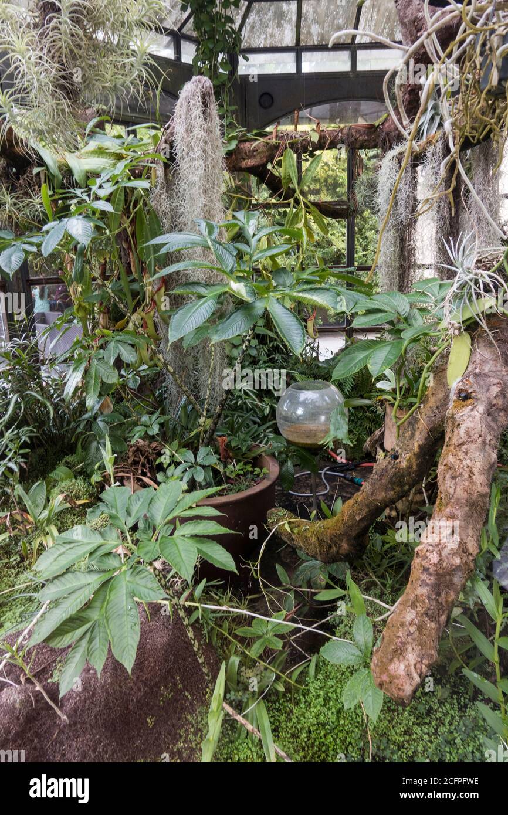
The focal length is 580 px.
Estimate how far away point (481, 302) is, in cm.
123.6
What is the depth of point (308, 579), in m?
1.842
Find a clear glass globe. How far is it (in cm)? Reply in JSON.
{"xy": [307, 411], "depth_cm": 172.9}
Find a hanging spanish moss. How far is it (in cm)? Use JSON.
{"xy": [181, 213], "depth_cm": 231.6}
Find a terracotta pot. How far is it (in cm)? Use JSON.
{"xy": [243, 519], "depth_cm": 194.2}
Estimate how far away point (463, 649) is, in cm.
144.8
